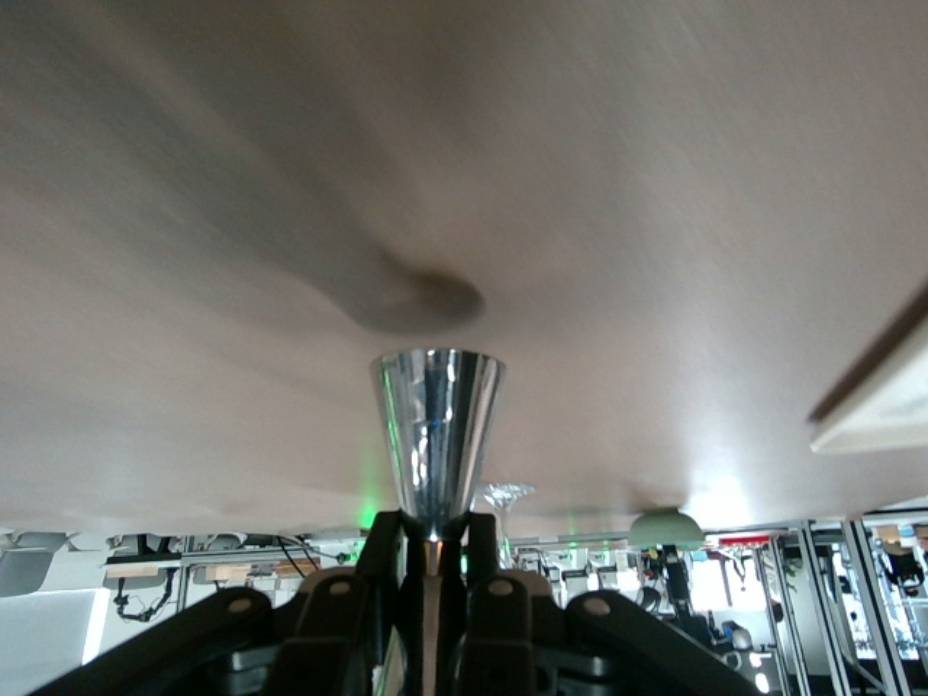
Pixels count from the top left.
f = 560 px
Grasp planning: width of the shiny metal cup? Report lengths in centimeters. That'd be about 2.7 cm.
How long is the shiny metal cup? Report lengths in centimeters. I'd guess 4.4 cm.
